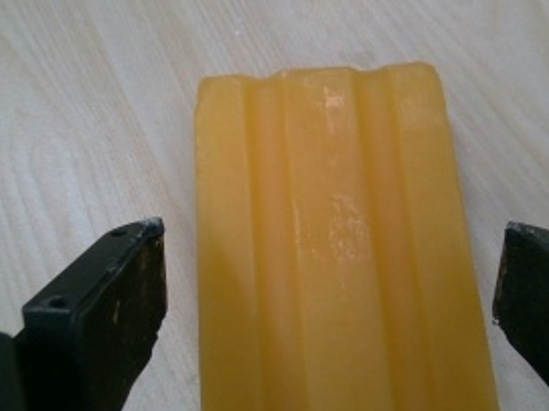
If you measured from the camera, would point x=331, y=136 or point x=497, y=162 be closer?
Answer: Point x=331, y=136
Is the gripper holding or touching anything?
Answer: No, its open fingers are on either side of the yellow-orange block without touching it.
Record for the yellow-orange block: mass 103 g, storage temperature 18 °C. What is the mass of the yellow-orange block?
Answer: The block's mass is 103 g.
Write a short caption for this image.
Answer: An open black gripper is poised around a grooved yellow-orange block on a light wood-grain surface.
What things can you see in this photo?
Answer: A yellow-orange grooved block on a pale wood-grain surface, with the gripper's two black fingers at the edges.
